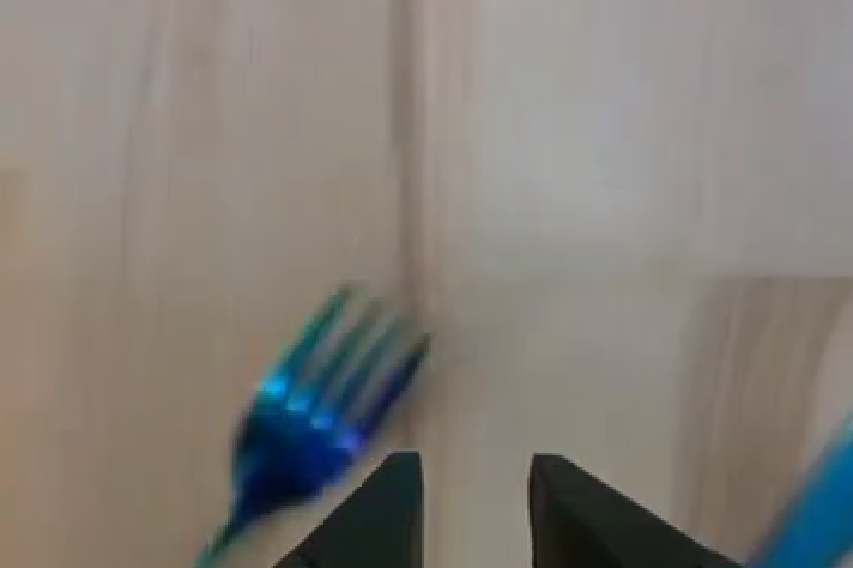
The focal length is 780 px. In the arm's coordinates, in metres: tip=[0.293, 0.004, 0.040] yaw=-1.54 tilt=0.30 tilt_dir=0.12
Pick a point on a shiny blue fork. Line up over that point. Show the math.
Shiny blue fork: pixel (334, 389)
Spot straight below the gripper: (464, 431)
Gap right in the image ≈ -0.026 m
Gap up in the image ≈ 0.009 m
Image right, in the arm's axes = (cos(yaw), sin(yaw)) = (cos(-1.54), sin(-1.54)) = (0.031, -1.000)
Image up, in the arm's axes = (-sin(yaw), cos(yaw)) = (1.000, 0.031)
Move = gap right · image right + gap up · image up = -0.026 · (0.031, -1.000) + 0.009 · (1.000, 0.031) = (0.008, 0.026) m
Target = tip + move = (0.293, 0.004) + (0.008, 0.026) = (0.301, 0.030) m
Distance to move = √(0.008² + 0.026²) = 0.027 m
Lined up to begin with (within 0.02 m)? 0.027 ≥ 0.02, so no
